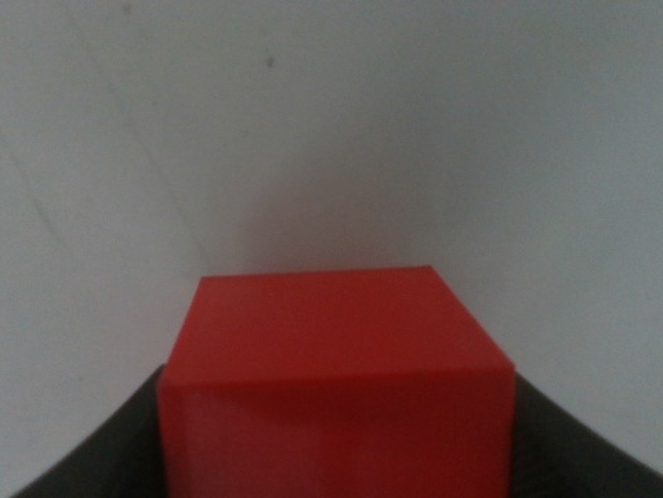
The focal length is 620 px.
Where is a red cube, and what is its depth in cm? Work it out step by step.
Pixel: (339, 378)
Opposite edges: (159, 382), (514, 382)
Span in pixels = 514 − 159 = 355 px
True span ≈ 5.5 cm
Distance from the camera = focal length × true span ÷ span in pixels = 620 × 5.5 ÷ 355 = 9.6 cm
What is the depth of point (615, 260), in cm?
15.6
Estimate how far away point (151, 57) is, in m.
0.130
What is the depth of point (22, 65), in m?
0.128
